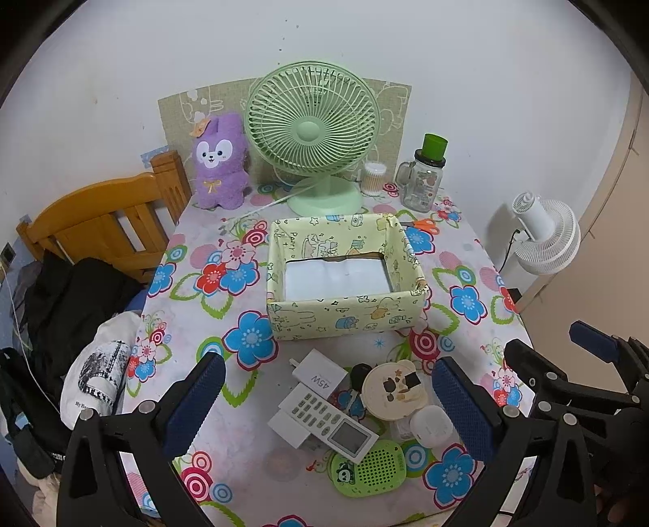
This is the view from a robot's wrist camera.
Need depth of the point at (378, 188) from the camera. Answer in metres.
0.575 metres.

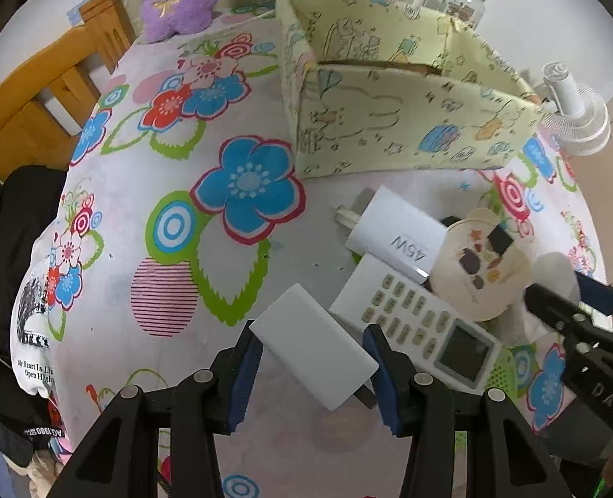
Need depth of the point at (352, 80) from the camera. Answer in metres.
0.103 metres.

